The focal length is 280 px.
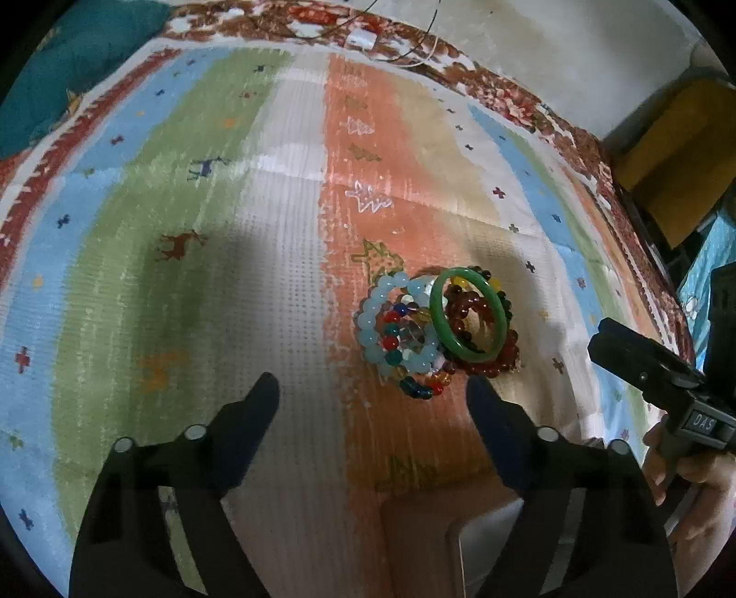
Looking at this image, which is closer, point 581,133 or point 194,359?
point 194,359

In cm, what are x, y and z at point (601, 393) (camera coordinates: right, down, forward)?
(27.8, 10.9, 24.7)

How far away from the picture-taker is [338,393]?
153 mm

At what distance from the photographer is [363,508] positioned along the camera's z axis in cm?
12.8

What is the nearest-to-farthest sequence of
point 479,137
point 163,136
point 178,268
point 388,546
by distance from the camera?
point 388,546
point 178,268
point 163,136
point 479,137

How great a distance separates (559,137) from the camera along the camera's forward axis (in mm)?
702

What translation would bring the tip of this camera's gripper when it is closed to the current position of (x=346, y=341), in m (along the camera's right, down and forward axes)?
(-0.016, -0.012, 0.040)

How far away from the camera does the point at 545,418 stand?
20.2 cm

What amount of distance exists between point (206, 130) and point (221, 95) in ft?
0.293

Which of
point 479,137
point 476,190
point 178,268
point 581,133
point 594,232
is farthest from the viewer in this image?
point 581,133

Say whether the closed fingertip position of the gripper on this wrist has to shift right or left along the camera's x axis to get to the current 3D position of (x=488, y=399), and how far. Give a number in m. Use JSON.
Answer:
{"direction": "right", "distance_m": 0.041}

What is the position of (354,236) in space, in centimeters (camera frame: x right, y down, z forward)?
(-1.4, -5.1, 20.8)

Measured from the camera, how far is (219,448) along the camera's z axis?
0.064 metres

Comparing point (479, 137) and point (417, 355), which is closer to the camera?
point (417, 355)

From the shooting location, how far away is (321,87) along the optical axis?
0.306 meters

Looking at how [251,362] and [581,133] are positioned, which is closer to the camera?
[251,362]

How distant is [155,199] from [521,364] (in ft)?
1.072

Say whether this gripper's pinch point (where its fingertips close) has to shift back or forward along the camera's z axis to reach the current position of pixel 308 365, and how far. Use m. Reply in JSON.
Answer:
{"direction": "forward", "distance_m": 0.024}

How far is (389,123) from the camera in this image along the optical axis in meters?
0.318

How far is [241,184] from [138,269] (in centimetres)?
10.1

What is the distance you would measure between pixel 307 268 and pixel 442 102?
48.4cm

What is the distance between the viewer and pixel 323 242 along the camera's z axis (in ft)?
0.639

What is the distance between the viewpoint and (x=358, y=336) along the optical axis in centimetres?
17.4

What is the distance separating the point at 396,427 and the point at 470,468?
65 mm

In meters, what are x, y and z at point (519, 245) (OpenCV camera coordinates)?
(0.172, -0.069, 0.296)

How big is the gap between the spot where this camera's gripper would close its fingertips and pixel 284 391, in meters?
0.050

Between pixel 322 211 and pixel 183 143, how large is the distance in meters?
0.157
